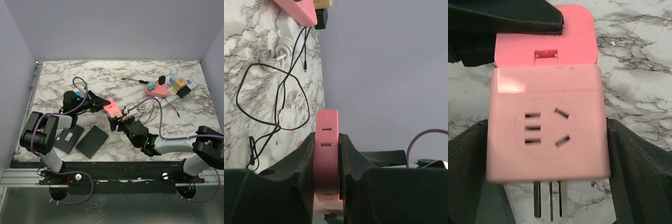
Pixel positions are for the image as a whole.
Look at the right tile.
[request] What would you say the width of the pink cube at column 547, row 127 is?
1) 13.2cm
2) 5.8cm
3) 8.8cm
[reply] 2
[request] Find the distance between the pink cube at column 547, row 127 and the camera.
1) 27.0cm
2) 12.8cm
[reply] 2
